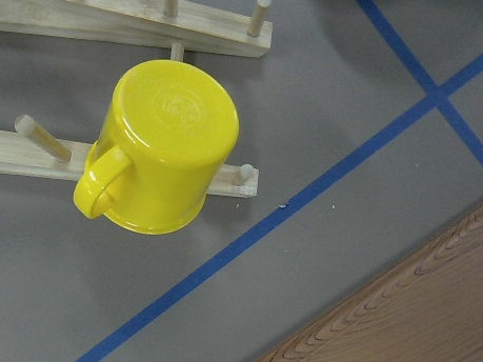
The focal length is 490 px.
(1) How wide must the gripper open to fit around the yellow cup seen at [170, 127]? No need to be exact. Use a full sentence.
Solution: Side to side, the width of the yellow cup seen at [170, 127] is about 6 cm.
